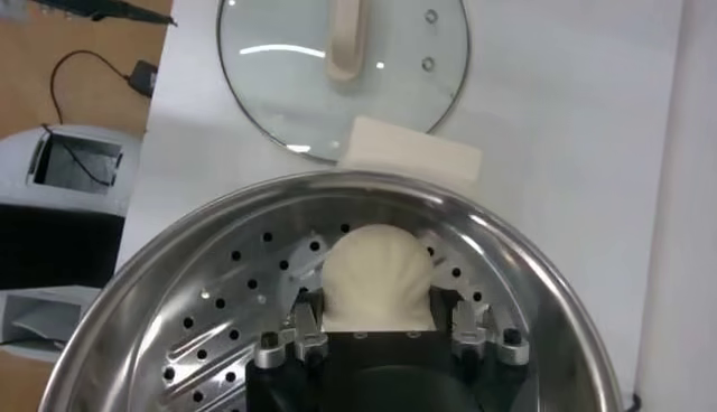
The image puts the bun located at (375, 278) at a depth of 0.22 meters.
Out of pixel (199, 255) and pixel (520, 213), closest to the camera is pixel (199, 255).
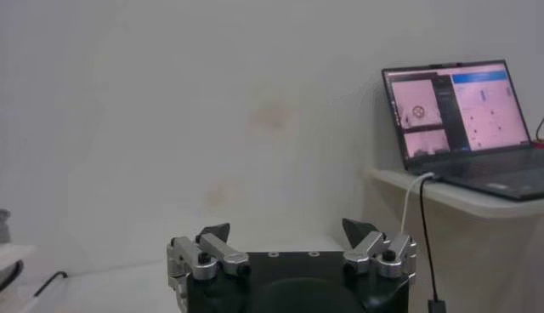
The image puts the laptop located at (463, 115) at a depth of 0.68 meters.
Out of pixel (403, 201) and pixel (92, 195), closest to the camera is pixel (92, 195).
